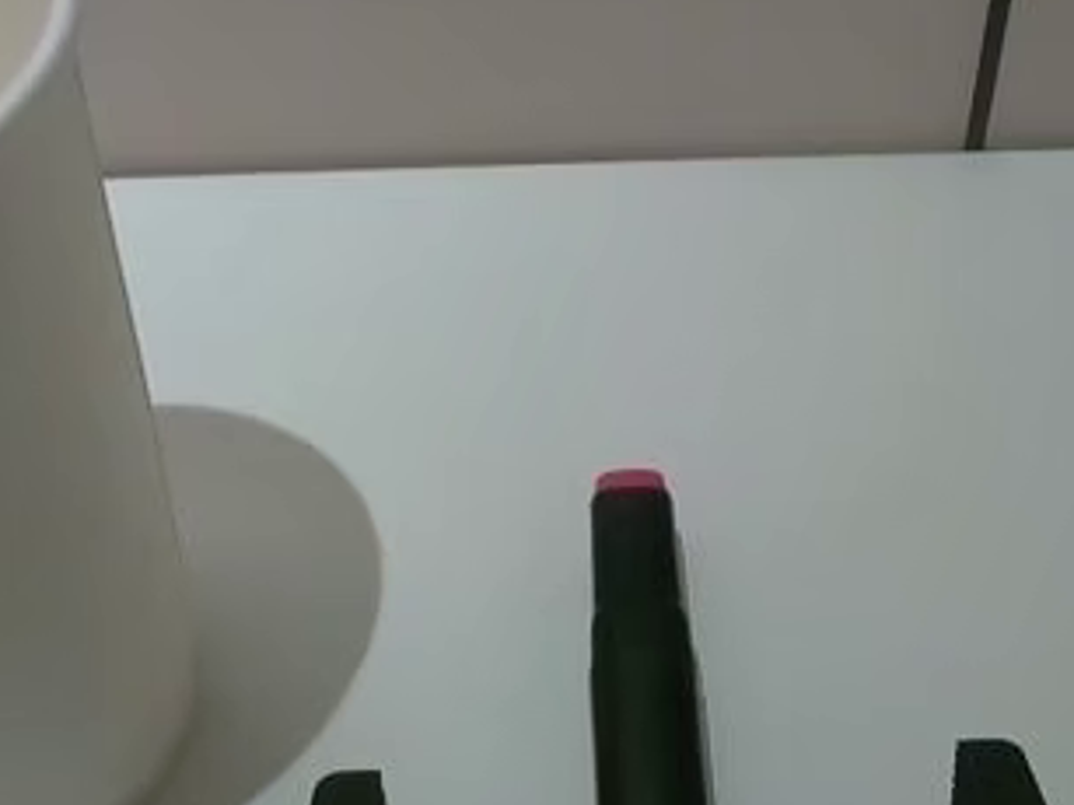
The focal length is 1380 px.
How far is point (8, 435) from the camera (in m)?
0.141
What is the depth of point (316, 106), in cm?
29.7
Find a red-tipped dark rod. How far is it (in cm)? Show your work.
Pixel: (638, 642)
Endpoints: (597, 779), (708, 773)
Span in the image = sqrt((708 - 597)^2 + (779 - 773)^2) = 111 px
Real span ≈ 1.5 cm
Depth = focal length * real span / span in the image = 1380 * 1.5 / 111 = 18.6 cm
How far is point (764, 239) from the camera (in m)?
0.288
